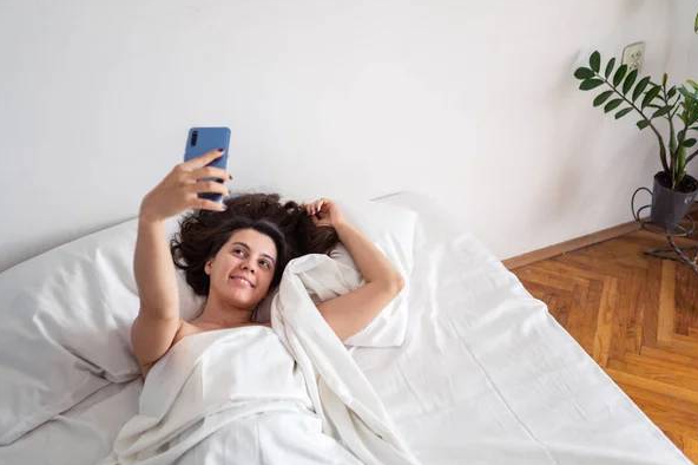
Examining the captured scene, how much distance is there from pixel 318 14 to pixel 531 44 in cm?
65

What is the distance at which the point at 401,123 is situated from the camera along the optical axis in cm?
161

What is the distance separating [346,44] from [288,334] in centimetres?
70

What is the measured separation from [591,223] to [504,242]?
40cm

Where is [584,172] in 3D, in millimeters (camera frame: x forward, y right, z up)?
(2031, 802, 203)

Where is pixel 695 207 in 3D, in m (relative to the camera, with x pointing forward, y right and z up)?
(2.38, 1.38, 0.10)

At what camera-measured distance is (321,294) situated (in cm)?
131

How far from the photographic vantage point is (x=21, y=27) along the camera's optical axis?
1113 millimetres

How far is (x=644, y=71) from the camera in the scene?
1.89m

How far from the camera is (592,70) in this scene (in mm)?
1742

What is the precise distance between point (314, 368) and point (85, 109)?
712mm

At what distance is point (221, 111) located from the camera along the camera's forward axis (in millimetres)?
1366

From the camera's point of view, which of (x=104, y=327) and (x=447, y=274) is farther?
(x=447, y=274)

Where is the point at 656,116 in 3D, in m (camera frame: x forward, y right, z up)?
(1.80, 0.93, 0.35)

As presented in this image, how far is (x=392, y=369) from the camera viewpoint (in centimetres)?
125

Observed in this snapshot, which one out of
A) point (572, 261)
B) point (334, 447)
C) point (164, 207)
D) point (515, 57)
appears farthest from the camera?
point (572, 261)

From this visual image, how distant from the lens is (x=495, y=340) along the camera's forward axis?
50.4 inches

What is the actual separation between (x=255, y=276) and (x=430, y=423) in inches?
17.9

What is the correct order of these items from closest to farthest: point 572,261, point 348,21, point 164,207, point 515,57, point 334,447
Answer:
1. point 164,207
2. point 334,447
3. point 348,21
4. point 515,57
5. point 572,261

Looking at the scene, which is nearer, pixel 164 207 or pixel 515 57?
pixel 164 207

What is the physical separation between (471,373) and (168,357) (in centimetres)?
60

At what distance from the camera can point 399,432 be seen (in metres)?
1.10

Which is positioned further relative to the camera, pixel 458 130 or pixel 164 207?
pixel 458 130
